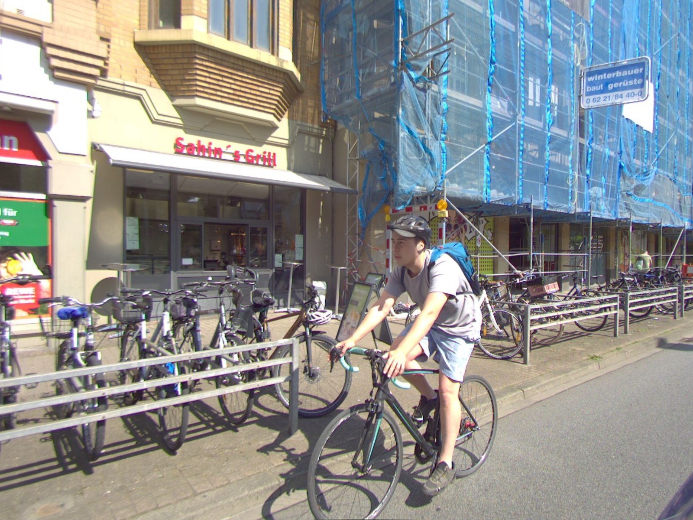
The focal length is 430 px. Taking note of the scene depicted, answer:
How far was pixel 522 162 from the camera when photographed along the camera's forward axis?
10.2 meters

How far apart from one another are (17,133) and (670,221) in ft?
68.4

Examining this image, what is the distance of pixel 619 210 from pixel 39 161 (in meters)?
15.3

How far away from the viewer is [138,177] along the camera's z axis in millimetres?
10600

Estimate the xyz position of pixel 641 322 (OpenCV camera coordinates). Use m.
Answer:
(6.38, 1.29, 9.02)

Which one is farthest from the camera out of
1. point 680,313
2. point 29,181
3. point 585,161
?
point 585,161

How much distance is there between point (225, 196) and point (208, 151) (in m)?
2.27

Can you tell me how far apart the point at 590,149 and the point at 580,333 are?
7.01 metres

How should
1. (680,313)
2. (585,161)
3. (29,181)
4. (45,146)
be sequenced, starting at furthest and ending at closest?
(585,161), (680,313), (29,181), (45,146)

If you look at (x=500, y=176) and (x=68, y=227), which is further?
(x=500, y=176)

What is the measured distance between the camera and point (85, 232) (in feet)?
25.6

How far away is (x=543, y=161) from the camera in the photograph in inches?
425

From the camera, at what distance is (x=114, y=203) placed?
8080 millimetres

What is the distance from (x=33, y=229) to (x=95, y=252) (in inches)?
64.9

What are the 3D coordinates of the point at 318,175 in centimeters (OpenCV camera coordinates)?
(-67, -199, 1049)

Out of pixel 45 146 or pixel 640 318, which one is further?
pixel 640 318

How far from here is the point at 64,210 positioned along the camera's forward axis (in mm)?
6328

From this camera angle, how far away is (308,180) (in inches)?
377

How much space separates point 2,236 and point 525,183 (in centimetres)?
1011

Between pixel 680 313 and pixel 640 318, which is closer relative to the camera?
pixel 640 318

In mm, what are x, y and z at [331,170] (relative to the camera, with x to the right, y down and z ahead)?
(-360, -2199, 11016)

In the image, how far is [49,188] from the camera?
618cm

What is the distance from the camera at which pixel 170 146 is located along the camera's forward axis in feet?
28.4
